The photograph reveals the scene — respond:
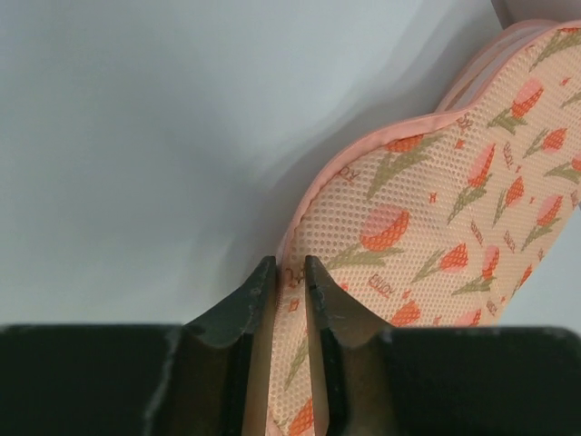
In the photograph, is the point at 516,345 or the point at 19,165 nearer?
the point at 516,345

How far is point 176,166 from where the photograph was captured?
139 mm

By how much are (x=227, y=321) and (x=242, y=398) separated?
0.078 ft

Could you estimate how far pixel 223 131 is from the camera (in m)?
0.145

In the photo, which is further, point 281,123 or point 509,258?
point 509,258

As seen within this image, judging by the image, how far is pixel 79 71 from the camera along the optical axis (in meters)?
0.116

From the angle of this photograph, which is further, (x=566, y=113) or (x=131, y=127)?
(x=566, y=113)

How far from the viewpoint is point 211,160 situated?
0.145 m

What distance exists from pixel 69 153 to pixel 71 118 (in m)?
0.012

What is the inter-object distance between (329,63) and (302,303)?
11.0 cm

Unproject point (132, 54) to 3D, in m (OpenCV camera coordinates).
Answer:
(-0.052, -0.059, 0.122)

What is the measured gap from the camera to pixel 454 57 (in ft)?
0.666

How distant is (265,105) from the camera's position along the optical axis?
15.1 centimetres

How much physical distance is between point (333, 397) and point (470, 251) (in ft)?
0.596

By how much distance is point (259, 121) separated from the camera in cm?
15.1

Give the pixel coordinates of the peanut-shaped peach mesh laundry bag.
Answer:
(436, 218)

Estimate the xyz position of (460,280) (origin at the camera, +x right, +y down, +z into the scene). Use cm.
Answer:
(10.7, 3.4, 21.0)

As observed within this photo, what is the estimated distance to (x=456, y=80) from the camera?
0.661ft
